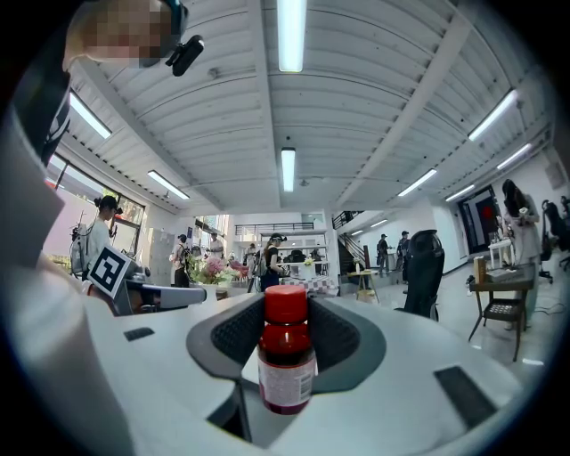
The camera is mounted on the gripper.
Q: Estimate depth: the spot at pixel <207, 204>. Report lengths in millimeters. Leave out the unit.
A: 4298
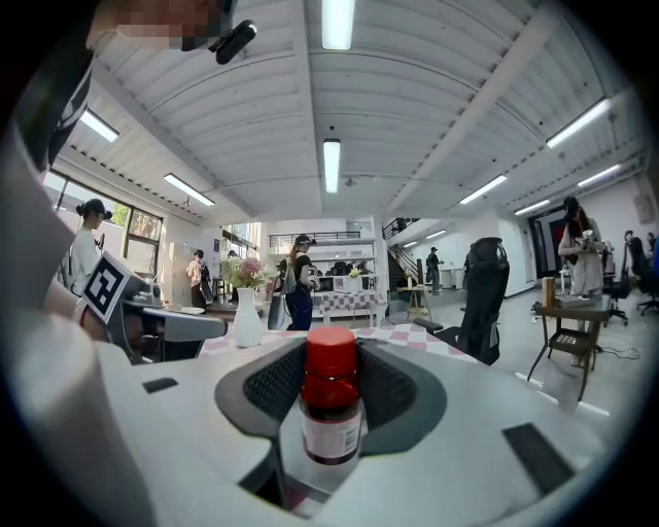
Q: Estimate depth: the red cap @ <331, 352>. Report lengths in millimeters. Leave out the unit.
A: 87
